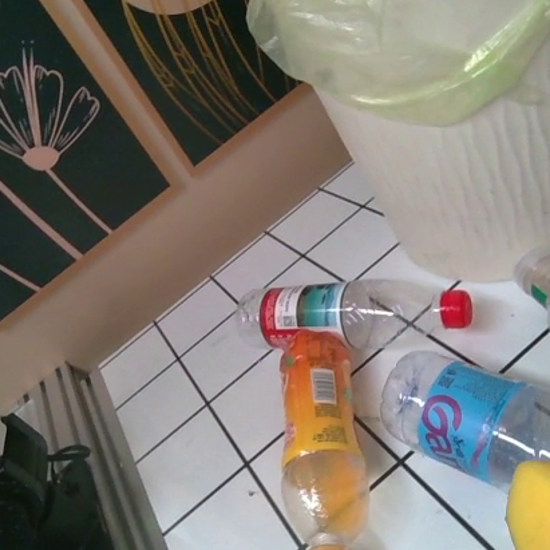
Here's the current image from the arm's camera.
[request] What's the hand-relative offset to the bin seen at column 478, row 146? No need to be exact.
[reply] Travel 17cm to the right, 0cm up and 32cm forward.
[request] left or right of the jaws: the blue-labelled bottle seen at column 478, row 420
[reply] The answer is right.
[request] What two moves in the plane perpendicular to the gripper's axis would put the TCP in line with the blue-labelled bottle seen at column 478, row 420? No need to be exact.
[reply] The in-plane displacement from the gripper axis to the blue-labelled bottle seen at column 478, row 420 amounts to 15cm to the right and 14cm down.
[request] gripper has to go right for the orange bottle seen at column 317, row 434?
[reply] Yes
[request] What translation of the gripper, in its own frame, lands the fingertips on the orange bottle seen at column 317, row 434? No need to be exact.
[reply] In the end effector's own frame, reaching the orange bottle seen at column 317, row 434 takes a move of 6cm to the right, 19cm down and 24cm forward.
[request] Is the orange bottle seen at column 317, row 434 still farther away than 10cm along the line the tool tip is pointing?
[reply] Yes
